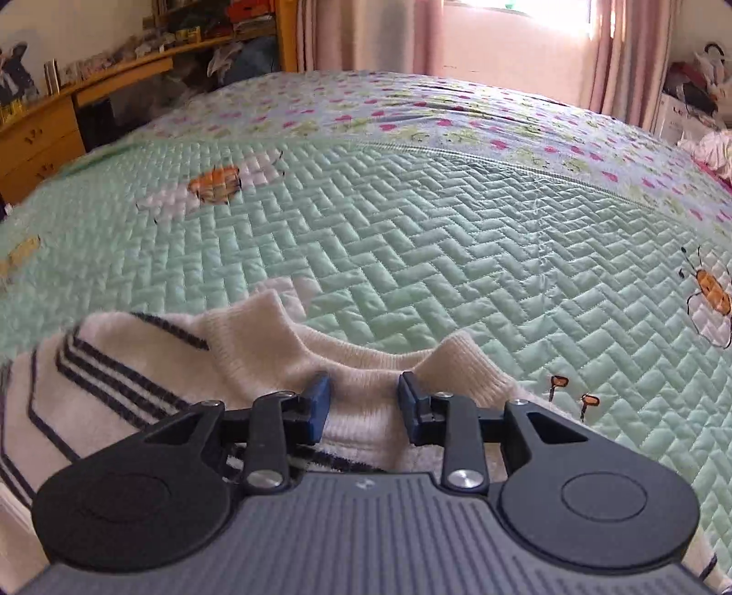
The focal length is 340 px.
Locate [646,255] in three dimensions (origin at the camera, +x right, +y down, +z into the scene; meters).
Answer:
(0.291, -0.042, 0.265)

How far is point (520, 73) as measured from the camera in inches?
59.19

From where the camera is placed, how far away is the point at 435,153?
42.3 cm

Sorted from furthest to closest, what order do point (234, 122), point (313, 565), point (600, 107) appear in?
point (600, 107) > point (234, 122) > point (313, 565)

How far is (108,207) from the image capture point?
0.345 metres

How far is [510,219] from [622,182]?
1.055ft

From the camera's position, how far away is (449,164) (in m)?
0.392

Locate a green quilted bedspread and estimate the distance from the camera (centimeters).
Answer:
(458, 229), 28.1 centimeters

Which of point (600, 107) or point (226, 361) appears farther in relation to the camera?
point (600, 107)

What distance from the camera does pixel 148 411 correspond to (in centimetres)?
14.3

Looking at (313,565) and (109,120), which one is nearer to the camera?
(313,565)

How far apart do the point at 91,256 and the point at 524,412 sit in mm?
384

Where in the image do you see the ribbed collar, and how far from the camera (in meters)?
[366, 362], 0.150 meters

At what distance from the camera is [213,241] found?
27.2cm

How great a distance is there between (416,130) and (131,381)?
1.691ft

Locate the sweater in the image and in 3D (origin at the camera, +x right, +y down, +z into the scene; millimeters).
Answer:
(137, 366), at (-133, 41, 163)

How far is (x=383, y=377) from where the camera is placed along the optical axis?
14.0cm

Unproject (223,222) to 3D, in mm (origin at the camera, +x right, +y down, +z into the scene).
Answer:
(-134, -70, 297)

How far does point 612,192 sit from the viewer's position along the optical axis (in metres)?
0.373

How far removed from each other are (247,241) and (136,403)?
0.163 meters
